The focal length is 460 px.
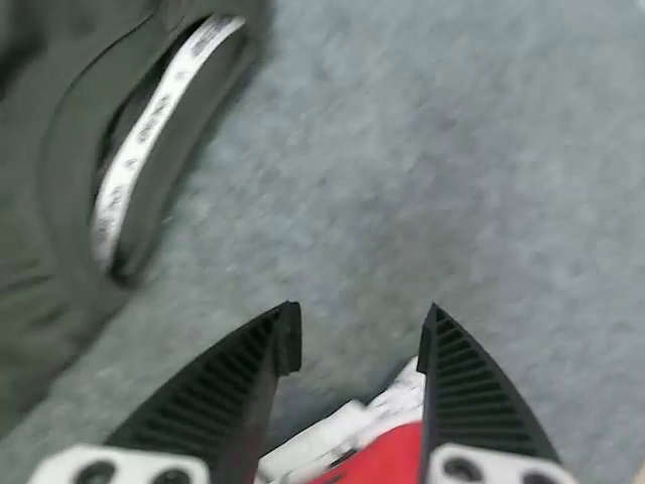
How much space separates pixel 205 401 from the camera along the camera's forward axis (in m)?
0.093

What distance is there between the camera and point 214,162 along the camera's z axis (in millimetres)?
214

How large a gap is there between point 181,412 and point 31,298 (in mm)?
140

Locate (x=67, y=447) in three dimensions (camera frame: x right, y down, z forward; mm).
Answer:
(-115, 95, 209)

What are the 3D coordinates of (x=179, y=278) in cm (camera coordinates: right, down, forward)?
(-6.6, 1.9, 21.7)

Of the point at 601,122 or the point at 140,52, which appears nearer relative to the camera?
the point at 140,52

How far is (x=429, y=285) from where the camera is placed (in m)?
0.269

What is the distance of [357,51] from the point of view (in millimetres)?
229

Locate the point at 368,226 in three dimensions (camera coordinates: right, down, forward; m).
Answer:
(0.027, -0.007, 0.248)

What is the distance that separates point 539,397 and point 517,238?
118 mm

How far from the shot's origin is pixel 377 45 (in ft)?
0.763

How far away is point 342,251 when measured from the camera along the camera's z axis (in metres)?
0.245

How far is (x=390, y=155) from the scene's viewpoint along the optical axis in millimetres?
246

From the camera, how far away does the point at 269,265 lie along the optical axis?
23.2 centimetres

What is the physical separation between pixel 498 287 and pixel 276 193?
0.156 meters

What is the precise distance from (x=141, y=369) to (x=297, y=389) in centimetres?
8.1

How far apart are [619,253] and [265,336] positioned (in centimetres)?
29.7

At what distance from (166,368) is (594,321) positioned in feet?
0.933

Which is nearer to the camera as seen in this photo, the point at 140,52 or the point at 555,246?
the point at 140,52

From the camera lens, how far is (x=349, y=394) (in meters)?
0.259
